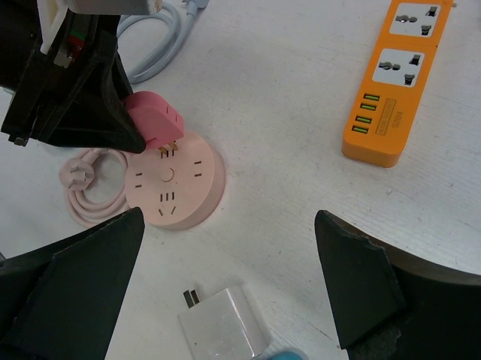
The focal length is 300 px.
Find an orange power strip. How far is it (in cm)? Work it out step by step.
Location: (381, 118)
Endpoints: (367, 68), (424, 86)
Apparent size = sqrt((424 - 367)^2 + (86 - 68)^2) = 60 px
True size: about 4.8 cm
Depth = focal length * true size / apparent size = 300 * 4.8 / 60 = 24.0 cm
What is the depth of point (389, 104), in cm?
24.1
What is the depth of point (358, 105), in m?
0.25
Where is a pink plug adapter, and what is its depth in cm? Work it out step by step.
Location: (158, 120)
Endpoints: (138, 129), (175, 110)
Apparent size = sqrt((175 - 138)^2 + (129 - 110)^2) = 42 px
True size: about 3.5 cm
Depth = focal length * true size / apparent size = 300 * 3.5 / 42 = 25.0 cm
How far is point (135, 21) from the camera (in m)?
0.42
